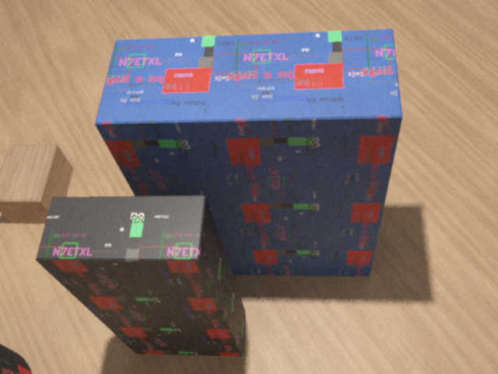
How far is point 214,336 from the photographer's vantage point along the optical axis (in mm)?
376

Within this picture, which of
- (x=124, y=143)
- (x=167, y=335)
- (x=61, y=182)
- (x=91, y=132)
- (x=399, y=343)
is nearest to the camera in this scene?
(x=124, y=143)

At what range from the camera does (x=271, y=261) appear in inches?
16.68

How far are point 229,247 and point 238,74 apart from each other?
0.507 feet

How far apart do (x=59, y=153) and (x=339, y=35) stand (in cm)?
30.0

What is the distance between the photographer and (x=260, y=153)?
30.0 cm

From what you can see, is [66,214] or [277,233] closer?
[66,214]

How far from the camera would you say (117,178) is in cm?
51.5

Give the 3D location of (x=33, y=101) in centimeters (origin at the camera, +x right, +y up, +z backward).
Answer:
(-22.5, 8.9, -57.7)

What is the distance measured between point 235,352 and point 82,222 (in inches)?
7.05

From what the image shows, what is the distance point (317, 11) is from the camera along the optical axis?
1.973ft

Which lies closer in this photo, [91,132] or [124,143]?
[124,143]

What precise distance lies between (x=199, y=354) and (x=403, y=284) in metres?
0.167

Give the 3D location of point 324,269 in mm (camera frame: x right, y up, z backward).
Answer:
(59, -64, -431)

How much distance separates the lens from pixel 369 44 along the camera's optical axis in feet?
0.960

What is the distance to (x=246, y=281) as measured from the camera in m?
0.449

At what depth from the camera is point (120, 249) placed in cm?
27.2

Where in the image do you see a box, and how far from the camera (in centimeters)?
(264, 139), 28.9 centimeters
